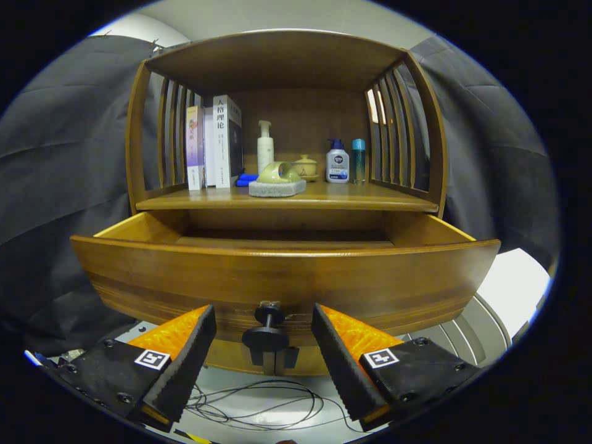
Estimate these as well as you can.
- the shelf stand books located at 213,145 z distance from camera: 0.42m.
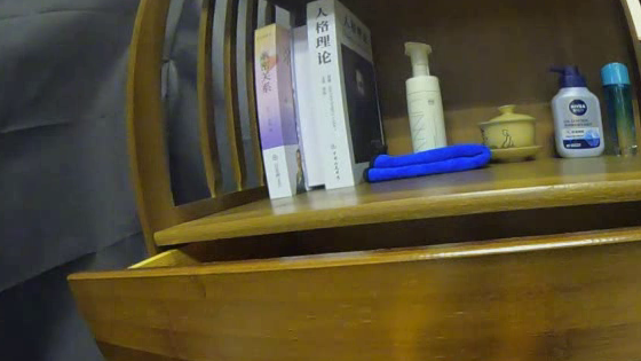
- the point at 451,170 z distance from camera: 0.39m.
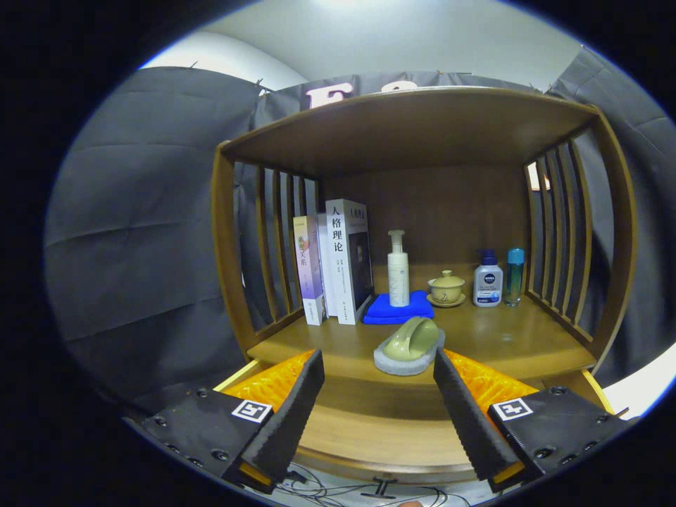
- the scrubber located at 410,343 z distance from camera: 0.26m.
